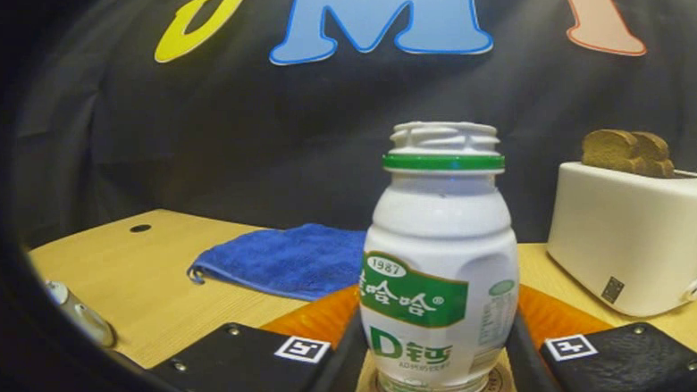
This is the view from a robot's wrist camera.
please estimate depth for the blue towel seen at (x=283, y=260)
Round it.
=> 31 centimetres
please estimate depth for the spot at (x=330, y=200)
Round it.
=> 43 centimetres
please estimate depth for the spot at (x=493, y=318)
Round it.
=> 8 centimetres
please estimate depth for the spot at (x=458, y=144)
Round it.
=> 8 centimetres
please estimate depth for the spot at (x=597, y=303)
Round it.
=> 16 centimetres
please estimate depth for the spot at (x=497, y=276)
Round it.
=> 7 centimetres
